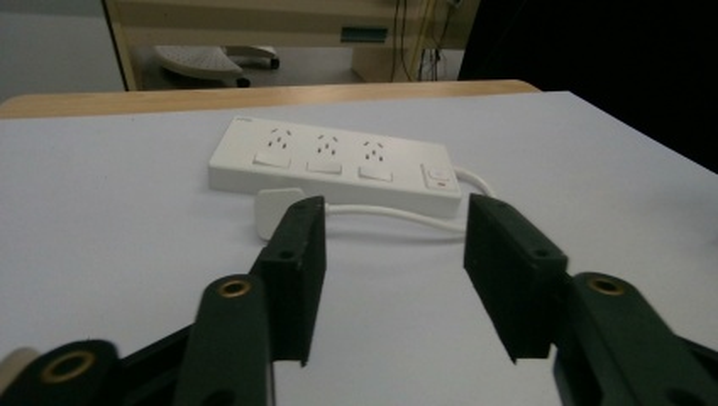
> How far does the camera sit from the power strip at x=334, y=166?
31.3 cm
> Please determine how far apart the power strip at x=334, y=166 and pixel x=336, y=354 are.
15.5 cm
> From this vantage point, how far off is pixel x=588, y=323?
6.0 cm
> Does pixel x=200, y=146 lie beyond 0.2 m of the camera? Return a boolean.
true
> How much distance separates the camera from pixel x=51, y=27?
108.8 cm
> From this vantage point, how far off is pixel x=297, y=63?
217.4 cm
